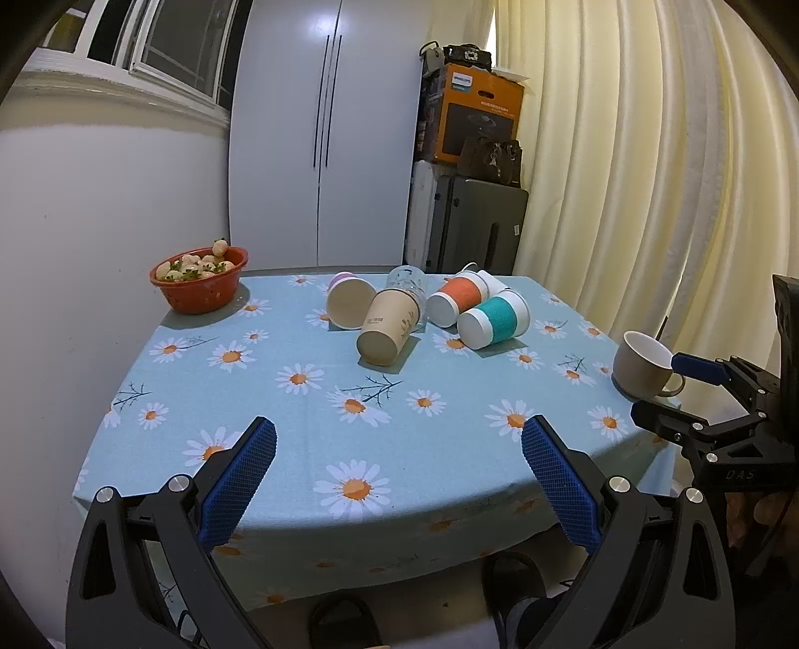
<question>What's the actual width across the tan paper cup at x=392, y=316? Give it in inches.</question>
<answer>2.2</answer>
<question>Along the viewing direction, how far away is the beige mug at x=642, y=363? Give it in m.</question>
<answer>0.318</answer>
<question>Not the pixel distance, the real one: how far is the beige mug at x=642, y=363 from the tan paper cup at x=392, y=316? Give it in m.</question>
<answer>0.340</answer>
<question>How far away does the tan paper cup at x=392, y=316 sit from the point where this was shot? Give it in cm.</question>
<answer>36.9</answer>
